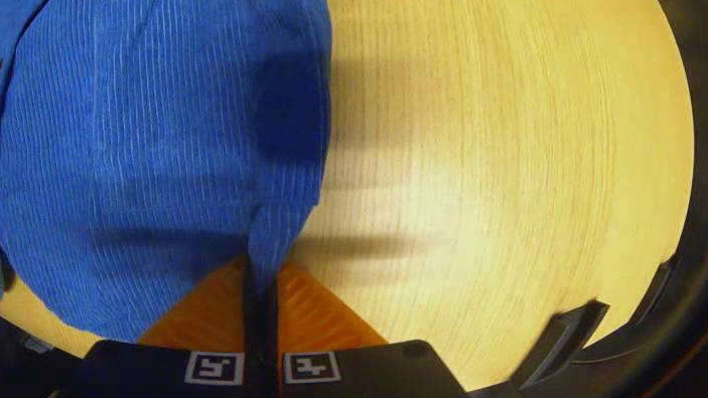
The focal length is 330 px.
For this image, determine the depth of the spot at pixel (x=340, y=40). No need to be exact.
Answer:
13 centimeters.
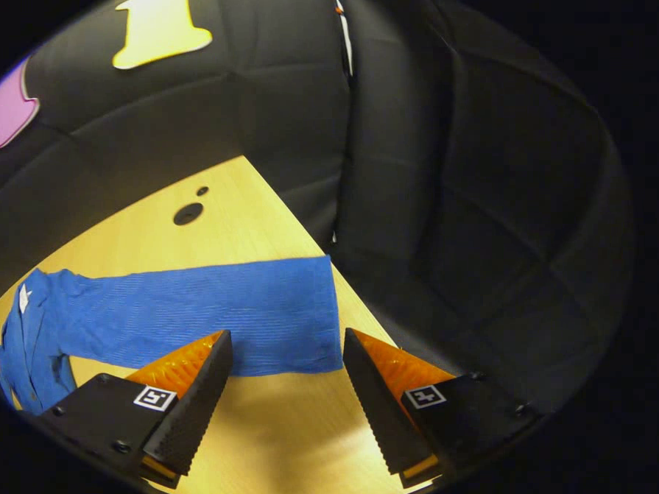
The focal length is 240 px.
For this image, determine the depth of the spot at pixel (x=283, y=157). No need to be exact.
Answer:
48 centimeters.
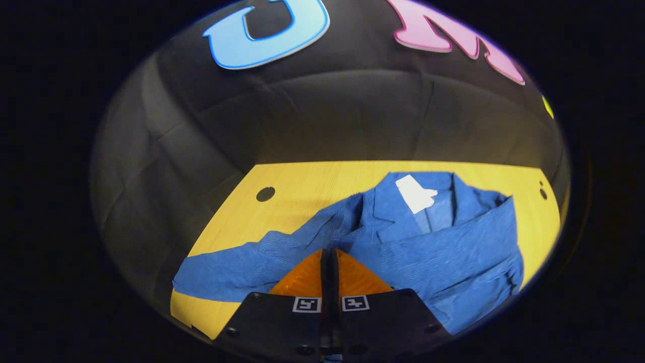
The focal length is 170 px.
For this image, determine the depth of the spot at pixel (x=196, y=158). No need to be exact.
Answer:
43 centimeters.
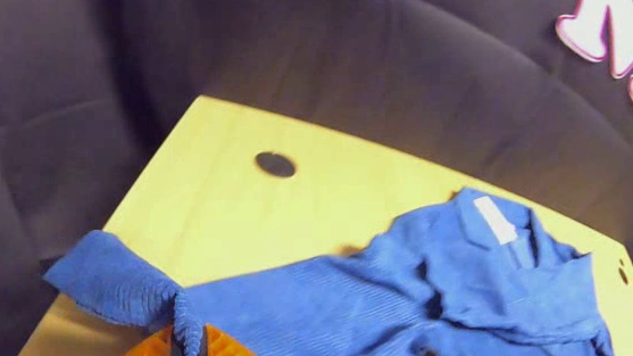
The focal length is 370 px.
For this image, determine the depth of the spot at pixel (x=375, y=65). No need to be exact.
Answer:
49 centimeters.
